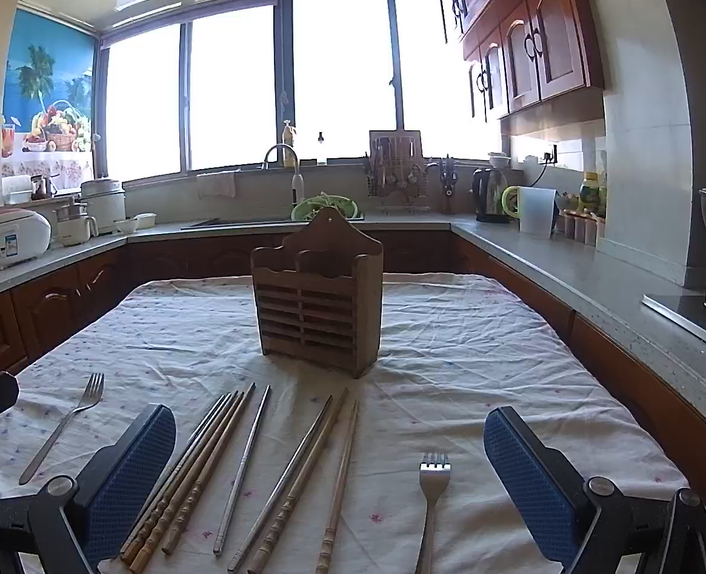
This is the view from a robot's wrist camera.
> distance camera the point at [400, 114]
2013 mm
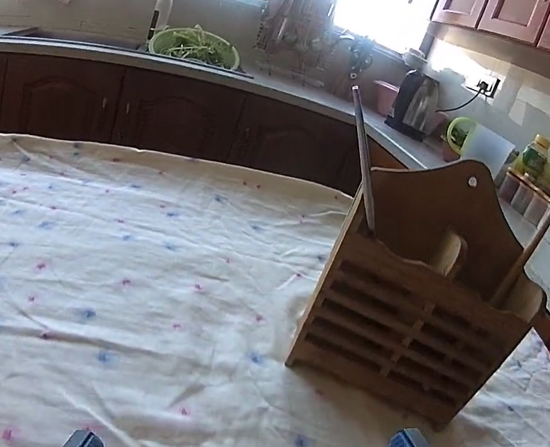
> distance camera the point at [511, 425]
332 mm
